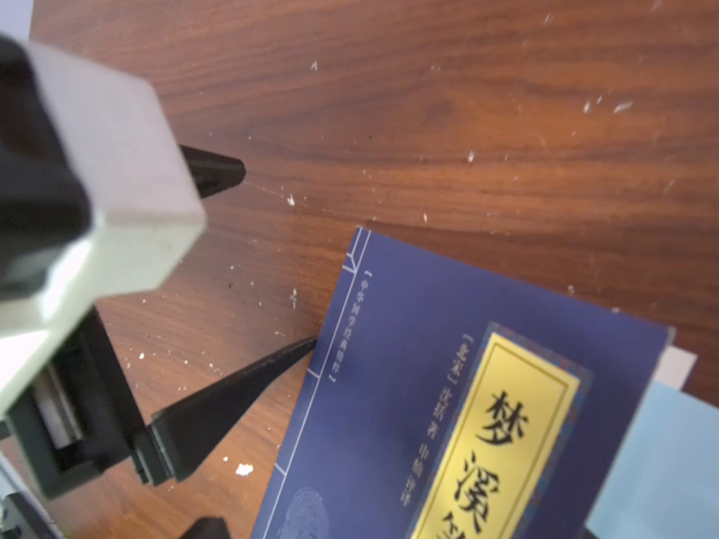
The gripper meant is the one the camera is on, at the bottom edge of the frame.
Looking at the image, how far left or right of the fingertips is the book at (475, 382)? (Unit: millimeters) Positive means left.
Answer: -29
